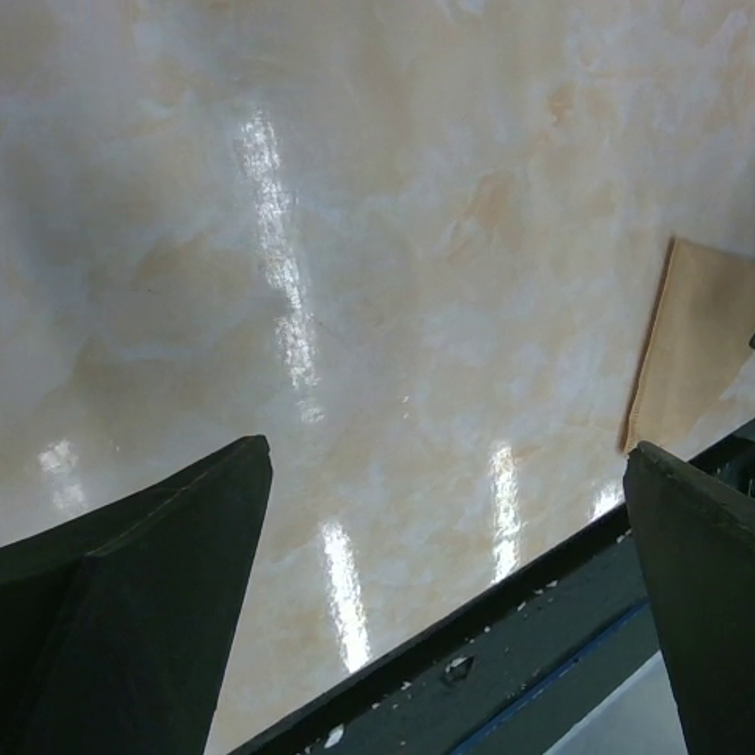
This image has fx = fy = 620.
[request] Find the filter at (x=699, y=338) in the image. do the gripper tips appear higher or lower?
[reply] lower
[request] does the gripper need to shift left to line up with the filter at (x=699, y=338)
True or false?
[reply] false
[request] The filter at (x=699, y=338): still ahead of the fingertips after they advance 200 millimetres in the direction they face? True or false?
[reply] false
